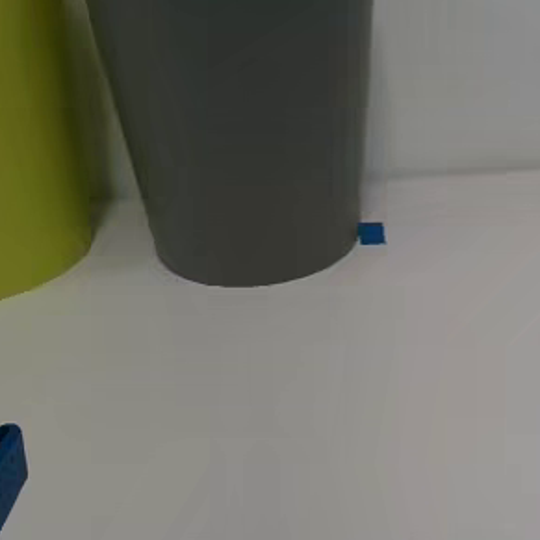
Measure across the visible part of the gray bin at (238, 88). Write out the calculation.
True size ~ 16.4 cm
Opposite edges: (119, 114), (366, 87)
Size in pixels = sqrt((366 - 119)**2 + (114 - 87)**2) = 248 px
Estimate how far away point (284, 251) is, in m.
0.497
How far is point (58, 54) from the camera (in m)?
0.503
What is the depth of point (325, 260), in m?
0.517
